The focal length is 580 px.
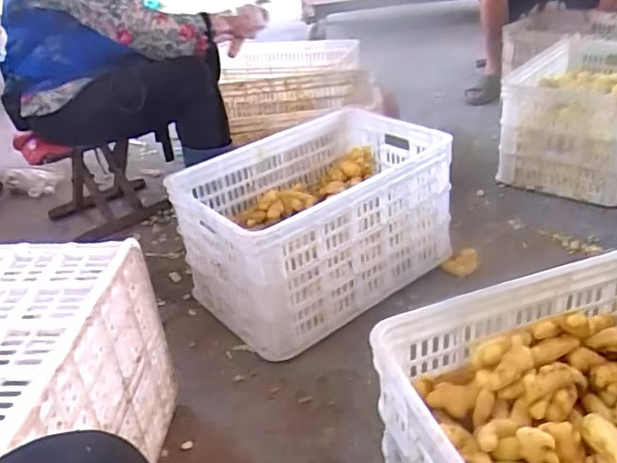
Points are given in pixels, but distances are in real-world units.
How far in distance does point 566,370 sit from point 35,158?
1.316m

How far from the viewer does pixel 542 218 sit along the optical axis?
1541 millimetres

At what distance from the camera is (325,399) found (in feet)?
3.371

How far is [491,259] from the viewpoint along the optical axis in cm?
138.9

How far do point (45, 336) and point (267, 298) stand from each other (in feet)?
1.304

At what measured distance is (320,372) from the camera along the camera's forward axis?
1070 millimetres

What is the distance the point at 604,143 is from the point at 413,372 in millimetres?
940

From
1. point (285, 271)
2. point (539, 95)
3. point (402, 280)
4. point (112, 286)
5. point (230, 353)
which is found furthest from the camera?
point (539, 95)

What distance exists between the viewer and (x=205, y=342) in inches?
46.16

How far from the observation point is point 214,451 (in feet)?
3.108

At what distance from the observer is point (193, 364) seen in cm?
112.0

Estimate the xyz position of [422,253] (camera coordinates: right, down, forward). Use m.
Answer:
(0.250, 0.049, 1.275)

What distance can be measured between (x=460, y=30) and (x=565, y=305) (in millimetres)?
2146

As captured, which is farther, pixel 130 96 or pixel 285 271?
pixel 130 96

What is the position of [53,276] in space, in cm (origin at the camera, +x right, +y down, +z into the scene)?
(-35.5, 6.3, 81.4)

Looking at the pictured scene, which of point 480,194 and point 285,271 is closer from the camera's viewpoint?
point 285,271

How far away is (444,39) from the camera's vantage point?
2.727m

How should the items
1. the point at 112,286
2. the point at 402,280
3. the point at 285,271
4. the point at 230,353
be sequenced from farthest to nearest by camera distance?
the point at 402,280, the point at 230,353, the point at 285,271, the point at 112,286

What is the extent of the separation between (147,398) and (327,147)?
2.525 feet

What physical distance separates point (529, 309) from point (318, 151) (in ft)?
2.398

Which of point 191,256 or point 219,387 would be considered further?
point 191,256

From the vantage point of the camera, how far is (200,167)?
4.072ft

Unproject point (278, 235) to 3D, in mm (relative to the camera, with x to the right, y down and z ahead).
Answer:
(-51, 7, 982)
